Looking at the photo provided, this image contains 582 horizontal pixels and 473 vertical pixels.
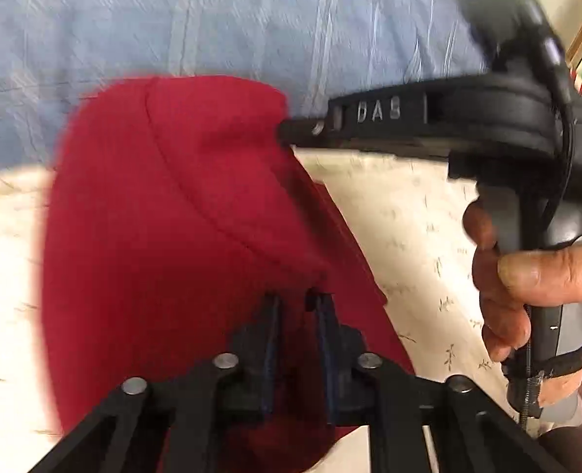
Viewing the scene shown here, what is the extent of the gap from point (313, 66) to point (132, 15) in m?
0.195

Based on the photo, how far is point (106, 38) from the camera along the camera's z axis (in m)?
0.174

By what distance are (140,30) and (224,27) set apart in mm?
78

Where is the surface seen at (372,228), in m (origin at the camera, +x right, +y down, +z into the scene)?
(0.079, -0.007, 0.287)

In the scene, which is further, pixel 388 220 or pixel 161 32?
pixel 388 220

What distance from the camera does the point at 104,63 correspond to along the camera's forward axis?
0.185 metres

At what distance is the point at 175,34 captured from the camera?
8.08 inches

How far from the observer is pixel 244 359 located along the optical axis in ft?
0.253

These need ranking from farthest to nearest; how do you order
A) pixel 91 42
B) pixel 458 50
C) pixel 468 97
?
pixel 458 50 > pixel 91 42 > pixel 468 97

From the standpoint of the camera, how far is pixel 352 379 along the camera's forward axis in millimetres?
72

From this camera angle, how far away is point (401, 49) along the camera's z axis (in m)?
0.324

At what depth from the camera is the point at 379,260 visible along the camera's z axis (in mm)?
262

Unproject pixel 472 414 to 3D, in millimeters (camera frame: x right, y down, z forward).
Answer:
(41, 41, 51)

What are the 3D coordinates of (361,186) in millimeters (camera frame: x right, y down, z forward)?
(79, -56, 332)

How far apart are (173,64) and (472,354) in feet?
1.218

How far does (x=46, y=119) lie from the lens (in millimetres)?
178

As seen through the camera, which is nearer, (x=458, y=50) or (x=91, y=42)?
(x=91, y=42)

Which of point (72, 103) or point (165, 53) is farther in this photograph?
point (165, 53)

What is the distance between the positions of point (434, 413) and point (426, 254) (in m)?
0.248

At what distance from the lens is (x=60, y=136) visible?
0.196 metres

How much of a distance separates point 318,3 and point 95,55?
228 millimetres

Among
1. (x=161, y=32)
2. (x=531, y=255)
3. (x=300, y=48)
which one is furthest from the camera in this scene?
(x=300, y=48)

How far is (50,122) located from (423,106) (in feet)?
0.894
